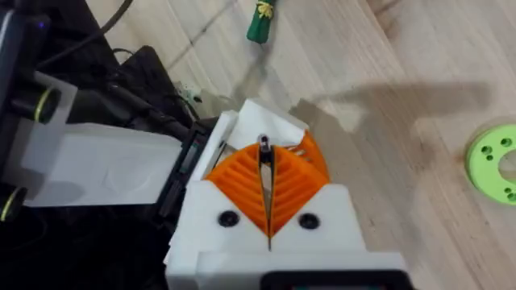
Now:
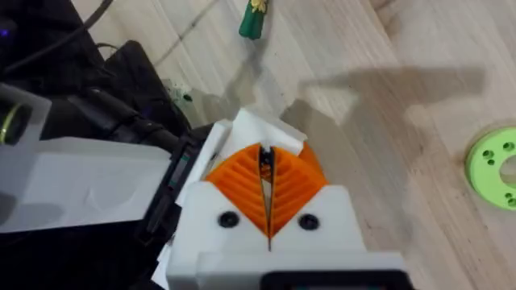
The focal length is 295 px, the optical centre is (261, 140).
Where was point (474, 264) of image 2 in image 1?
[477, 260]
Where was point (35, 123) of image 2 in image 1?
[63, 107]
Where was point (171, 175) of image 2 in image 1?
[182, 161]
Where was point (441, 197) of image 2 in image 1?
[442, 194]
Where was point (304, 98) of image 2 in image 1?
[308, 98]
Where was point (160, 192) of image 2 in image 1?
[172, 178]
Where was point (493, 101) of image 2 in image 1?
[491, 99]
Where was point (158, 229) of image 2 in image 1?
[169, 214]
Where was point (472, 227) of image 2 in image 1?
[474, 223]
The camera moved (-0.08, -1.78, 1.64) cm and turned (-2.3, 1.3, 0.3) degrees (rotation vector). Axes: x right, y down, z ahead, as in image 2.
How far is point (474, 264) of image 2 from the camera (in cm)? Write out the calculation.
Match in image 1: (477, 260)
Lens distortion: small
With the camera's turn undone = (477, 260) rotated by (2.3, -1.3, -0.3) degrees = (464, 244)
Disparity in y = 244 - 264 = -20 px
Pixels from centre = 244 - 140 = 104 px
Depth = (focal length * move down - pixels from centre * move ahead) / disparity = (295 * (-1.78) - 104 * 1.64) / (-20) = (-525.1 - 170.56) / (-20) = -695.66 / (-20) = 34.8 cm
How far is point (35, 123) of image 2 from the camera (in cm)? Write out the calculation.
Match in image 1: (63, 107)
Lens distortion: small
With the camera's turn undone = (63, 107) rotated by (2.3, -1.3, -0.3) degrees = (52, 95)
Disparity in y = 95 - 123 = -28 px
Pixels from centre = 95 - 140 = -45 px
Depth = (focal length * move down - pixels from centre * move ahead) / disparity = (295 * (-1.78) - (-45) * 1.64) / (-28) = (-525.1 - (-73.8)) / (-28) = -451.3 / (-28) = 16.1 cm
